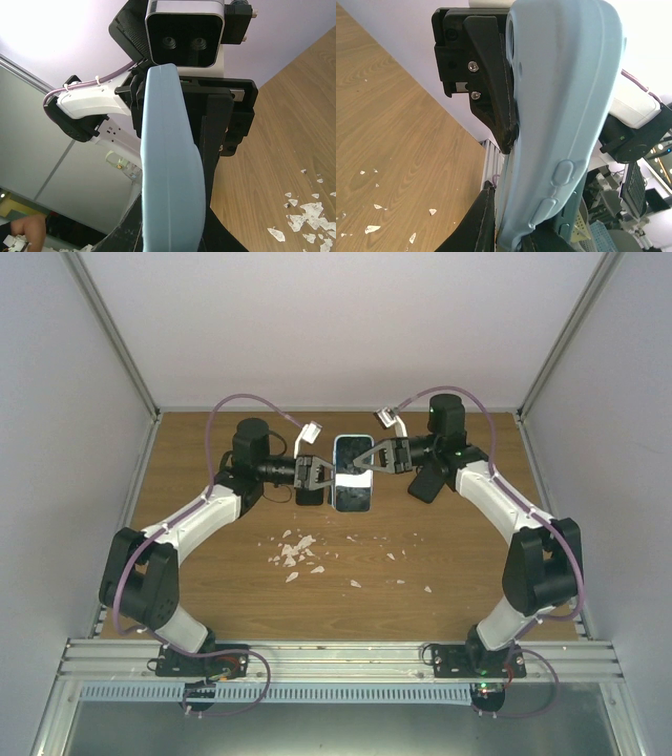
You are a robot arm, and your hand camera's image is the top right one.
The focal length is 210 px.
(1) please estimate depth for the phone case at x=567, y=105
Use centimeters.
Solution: Estimated at 4.7 cm.
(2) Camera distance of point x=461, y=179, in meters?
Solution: 0.543 m.
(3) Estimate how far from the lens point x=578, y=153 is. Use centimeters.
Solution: Point x=578, y=153 sits about 5.2 cm away.
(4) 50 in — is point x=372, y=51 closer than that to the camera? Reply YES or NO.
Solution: YES.
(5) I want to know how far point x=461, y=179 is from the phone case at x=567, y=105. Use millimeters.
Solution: My estimate is 530 mm.
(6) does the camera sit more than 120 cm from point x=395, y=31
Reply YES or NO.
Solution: NO.
